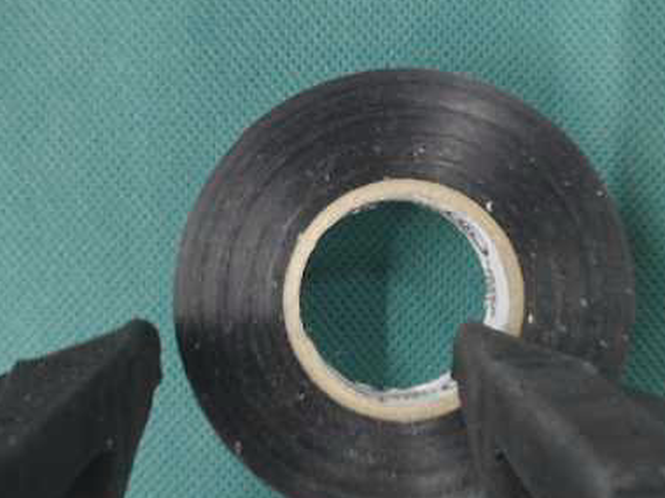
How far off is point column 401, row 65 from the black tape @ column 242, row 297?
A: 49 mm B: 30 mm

A

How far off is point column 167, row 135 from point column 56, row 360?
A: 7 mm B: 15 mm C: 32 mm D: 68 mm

D

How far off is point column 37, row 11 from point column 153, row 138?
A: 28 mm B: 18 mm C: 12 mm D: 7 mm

A

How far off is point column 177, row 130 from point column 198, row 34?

16 mm

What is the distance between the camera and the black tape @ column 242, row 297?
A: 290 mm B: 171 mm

B

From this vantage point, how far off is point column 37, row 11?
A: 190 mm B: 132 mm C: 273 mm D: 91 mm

A

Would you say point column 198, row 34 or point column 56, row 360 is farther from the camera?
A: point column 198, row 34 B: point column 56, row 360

A

